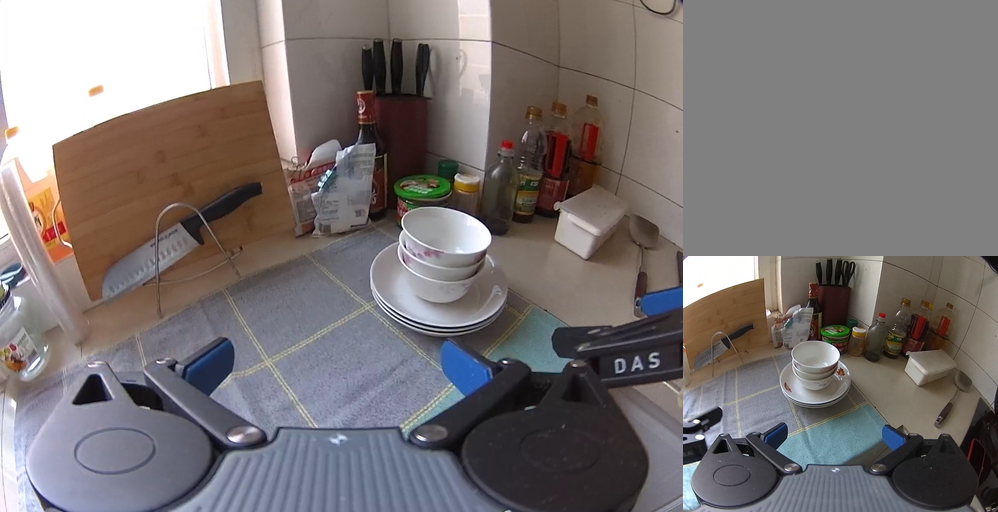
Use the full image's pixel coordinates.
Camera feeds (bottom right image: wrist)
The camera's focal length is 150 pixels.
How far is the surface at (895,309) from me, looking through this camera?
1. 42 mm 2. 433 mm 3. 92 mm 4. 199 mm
2. 433 mm

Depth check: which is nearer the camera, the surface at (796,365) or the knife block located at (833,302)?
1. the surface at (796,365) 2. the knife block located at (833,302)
1. the surface at (796,365)

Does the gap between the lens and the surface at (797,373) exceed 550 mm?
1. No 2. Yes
1. No

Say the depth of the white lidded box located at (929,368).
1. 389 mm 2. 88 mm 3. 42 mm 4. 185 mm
1. 389 mm

